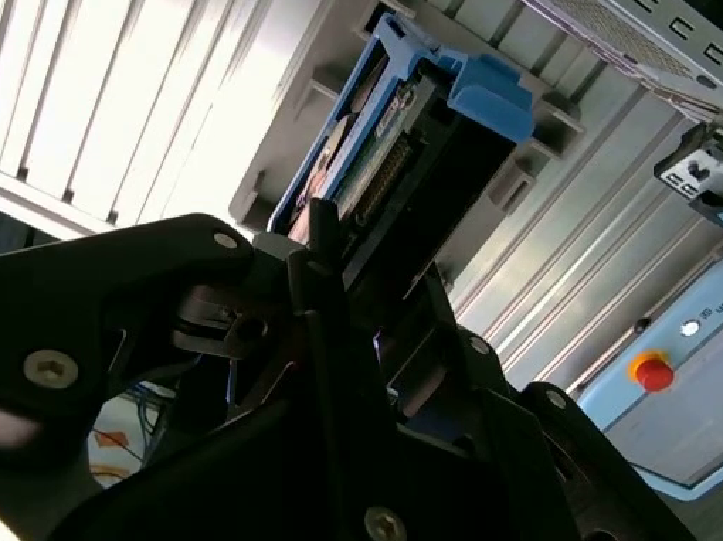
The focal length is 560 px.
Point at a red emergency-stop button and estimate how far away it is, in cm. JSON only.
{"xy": [649, 373], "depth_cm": 49.7}
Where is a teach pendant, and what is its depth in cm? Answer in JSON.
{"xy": [709, 402], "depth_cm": 55.1}
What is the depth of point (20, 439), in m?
0.069
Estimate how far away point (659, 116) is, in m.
0.436
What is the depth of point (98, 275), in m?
0.090
